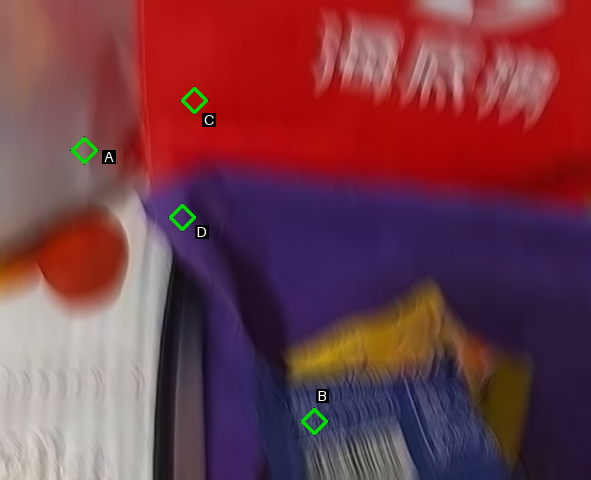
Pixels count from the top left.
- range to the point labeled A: 22.7 cm
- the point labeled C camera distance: 20.6 cm
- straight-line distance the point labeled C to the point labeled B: 14.4 cm
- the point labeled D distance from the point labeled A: 7.0 cm
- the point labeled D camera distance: 19.4 cm
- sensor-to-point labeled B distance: 10.3 cm
